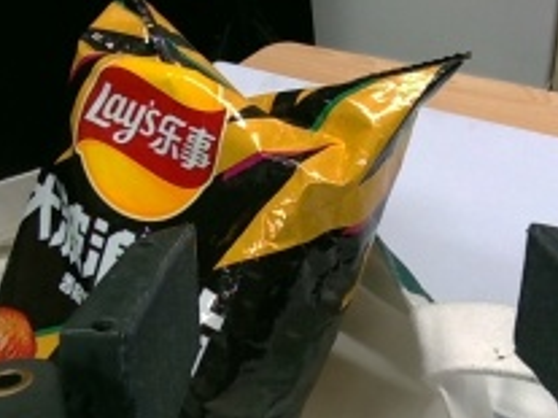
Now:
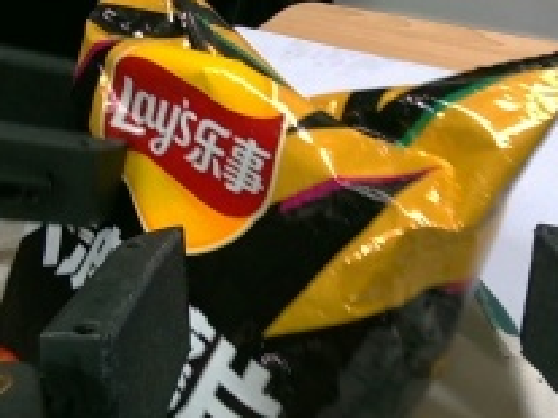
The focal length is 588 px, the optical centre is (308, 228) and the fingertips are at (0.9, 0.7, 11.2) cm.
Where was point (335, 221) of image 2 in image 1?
[261, 184]
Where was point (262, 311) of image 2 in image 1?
[211, 253]
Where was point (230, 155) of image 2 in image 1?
[186, 140]
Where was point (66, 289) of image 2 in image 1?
[57, 257]
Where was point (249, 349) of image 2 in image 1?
[202, 280]
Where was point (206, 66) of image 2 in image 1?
[171, 73]
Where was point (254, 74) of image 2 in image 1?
[207, 80]
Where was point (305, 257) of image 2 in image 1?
[240, 212]
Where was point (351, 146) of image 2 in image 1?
[274, 130]
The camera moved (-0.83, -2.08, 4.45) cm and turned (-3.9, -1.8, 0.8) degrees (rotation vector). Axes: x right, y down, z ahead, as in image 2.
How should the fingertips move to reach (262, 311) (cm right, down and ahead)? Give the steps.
In image 1: (211, 253)
Lens distortion: small
Corrected for the turn = (211, 253) rotated by (3.9, 1.8, -0.8) degrees = (230, 214)
Shift in y = 214 − 311 = -97 px
Pixels from centre = 214 − 228 = -14 px
Depth = (focal length × move down − pixels from centre × move ahead) ÷ shift = (588 × (-2.08) − (-14) × 4.45) ÷ (-97) = (-1223.04 − (-62.3)) ÷ (-97) = -1160.74 ÷ (-97) = 12.0 cm
Right of the camera = (x − centre x) × depth ÷ focal length = (262 − 308) × 12.0 ÷ 588 = -0.9 cm
Down from the camera = (y − centre y) × depth ÷ focal length = (311 − 228) × 12.0 ÷ 588 = 1.7 cm
From the fingertips = (right, down, depth) − fingertips = (-0.9, 1.7, 12.0) − (0.9, 0.7, 11.2) = (-1.8, 1.0, 0.8) cm
Between the fingers? maybe
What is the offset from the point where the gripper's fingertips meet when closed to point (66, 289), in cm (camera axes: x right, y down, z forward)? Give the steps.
In image 1: (57, 257)
Lens distortion: small
Corrected for the turn = (57, 257) rotated by (3.9, 1.8, -0.8) degrees = (79, 220)
Shift in y = 220 − 289 = -69 px
Pixels from centre = 220 − 228 = -8 px
Depth = (focal length × move down − pixels from centre × move ahead) ÷ shift = (588 × (-2.08) − (-8) × 4.45) ÷ (-69) = (-1223.04 − (-35.6)) ÷ (-69) = -1187.44 ÷ (-69) = 17.2 cm
Right of the camera = (x − centre x) × depth ÷ focal length = (66 − 308) × 17.2 ÷ 588 = -7.1 cm
Down from the camera = (y − centre y) × depth ÷ focal length = (289 − 228) × 17.2 ÷ 588 = 1.8 cm
From the fingertips = (right, down, depth) − fingertips = (-7.1, 1.8, 17.2) − (0.9, 0.7, 11.2) = (-8.0, 1.1, 6.0) cm
Between the fingers? no
